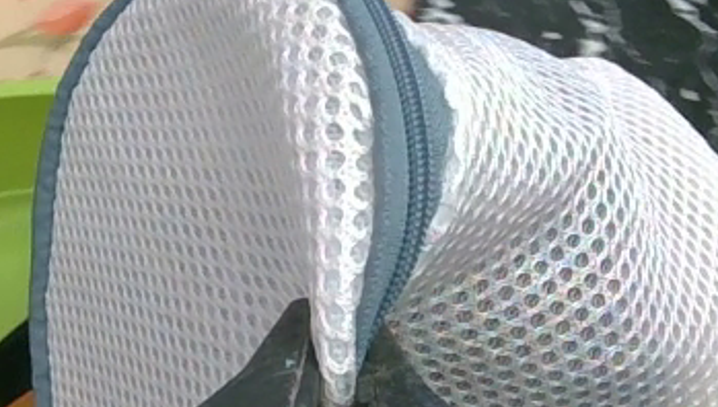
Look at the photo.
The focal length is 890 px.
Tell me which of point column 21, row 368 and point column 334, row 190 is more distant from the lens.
point column 21, row 368
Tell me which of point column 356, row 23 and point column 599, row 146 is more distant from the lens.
point column 599, row 146
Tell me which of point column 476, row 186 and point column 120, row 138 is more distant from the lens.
point column 120, row 138
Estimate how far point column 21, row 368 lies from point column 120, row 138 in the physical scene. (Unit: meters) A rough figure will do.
0.23 metres
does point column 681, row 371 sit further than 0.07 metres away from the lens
yes
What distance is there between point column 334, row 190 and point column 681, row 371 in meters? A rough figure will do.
0.08 metres
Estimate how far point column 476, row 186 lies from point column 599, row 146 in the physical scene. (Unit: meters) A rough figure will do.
0.03 metres
